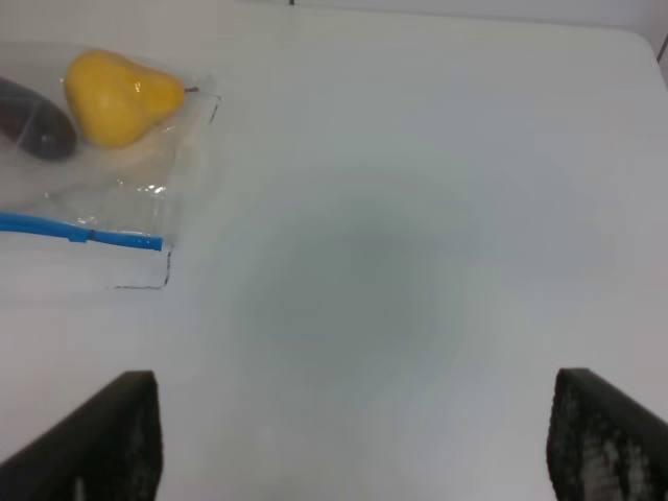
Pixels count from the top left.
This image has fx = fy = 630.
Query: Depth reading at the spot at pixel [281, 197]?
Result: About 51.8cm.
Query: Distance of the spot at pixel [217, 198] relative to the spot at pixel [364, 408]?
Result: About 21.3cm.
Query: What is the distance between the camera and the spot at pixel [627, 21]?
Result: About 67.6cm.
